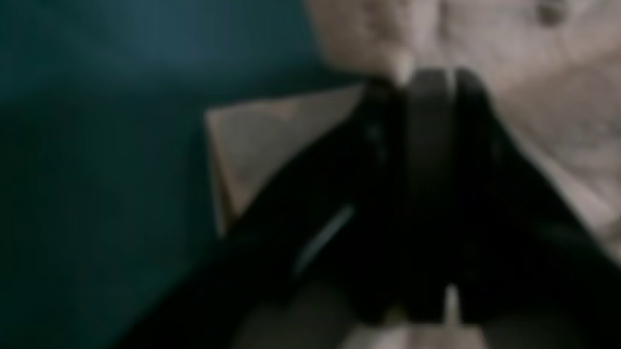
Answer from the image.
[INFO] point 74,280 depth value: 17.0 cm
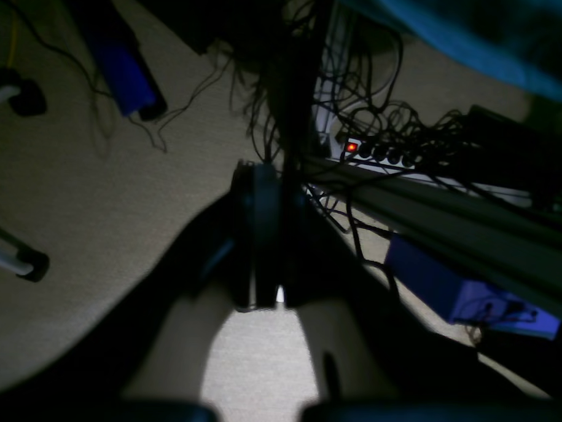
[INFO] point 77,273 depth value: 85.9 cm
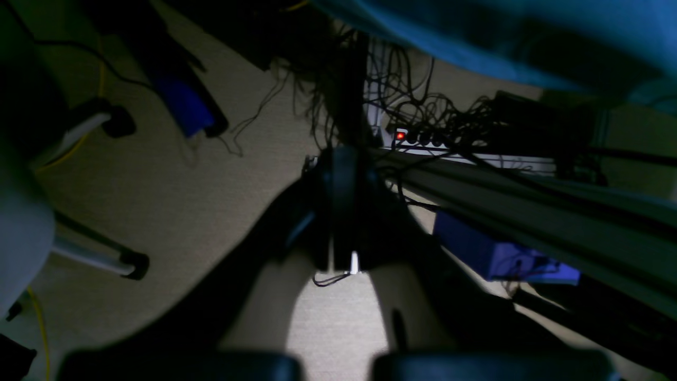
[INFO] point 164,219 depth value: 84.5 cm
